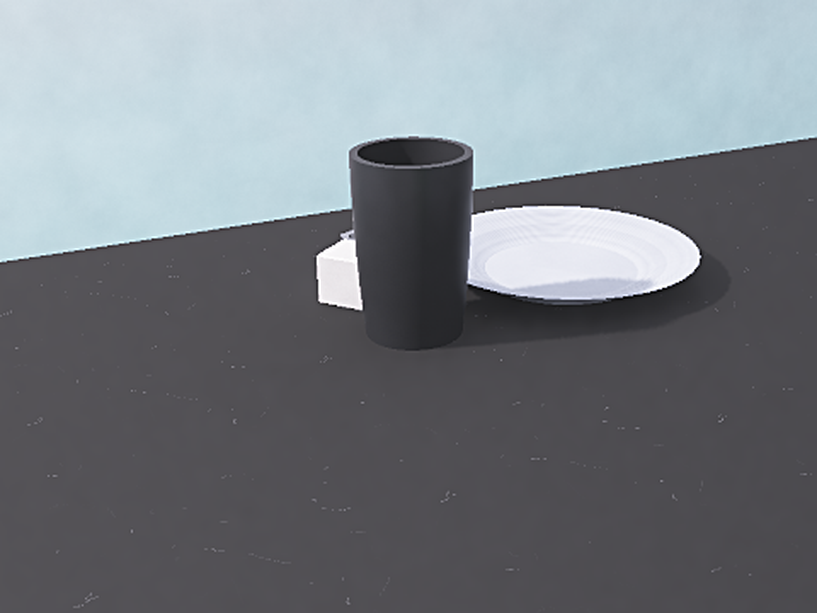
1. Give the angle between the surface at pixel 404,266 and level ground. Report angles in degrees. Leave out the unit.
87
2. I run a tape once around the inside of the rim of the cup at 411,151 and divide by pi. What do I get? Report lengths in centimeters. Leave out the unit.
5.9
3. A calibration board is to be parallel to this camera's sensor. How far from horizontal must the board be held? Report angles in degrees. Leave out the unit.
67
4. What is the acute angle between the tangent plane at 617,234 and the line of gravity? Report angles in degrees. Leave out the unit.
68
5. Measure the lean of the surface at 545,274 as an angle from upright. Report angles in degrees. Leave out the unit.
90
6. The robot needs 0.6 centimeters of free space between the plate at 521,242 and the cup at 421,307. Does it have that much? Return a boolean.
true
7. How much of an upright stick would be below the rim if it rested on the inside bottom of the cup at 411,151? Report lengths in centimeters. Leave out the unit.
9.8
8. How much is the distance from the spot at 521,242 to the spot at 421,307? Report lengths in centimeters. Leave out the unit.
18.1
